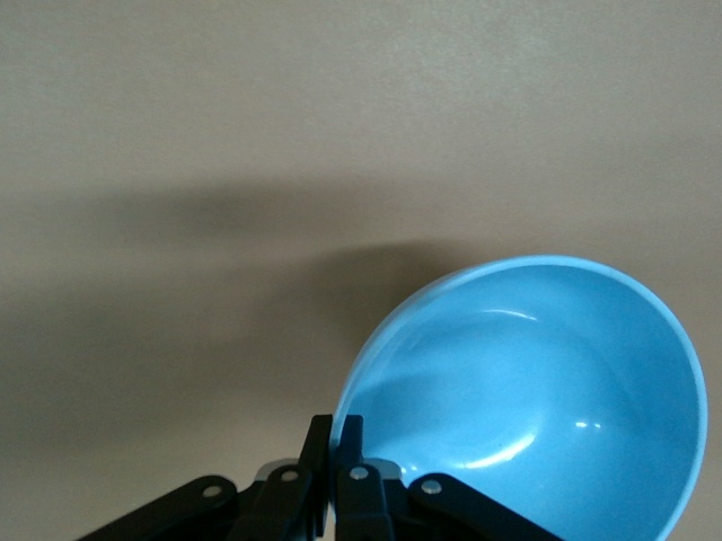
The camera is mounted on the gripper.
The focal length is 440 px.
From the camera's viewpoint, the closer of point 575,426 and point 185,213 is point 575,426.
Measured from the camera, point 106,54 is 20.2 centimetres away.
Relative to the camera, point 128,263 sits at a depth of 23.7 centimetres.
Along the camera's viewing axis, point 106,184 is 22.3 centimetres out.
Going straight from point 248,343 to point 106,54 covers 16.2 centimetres.
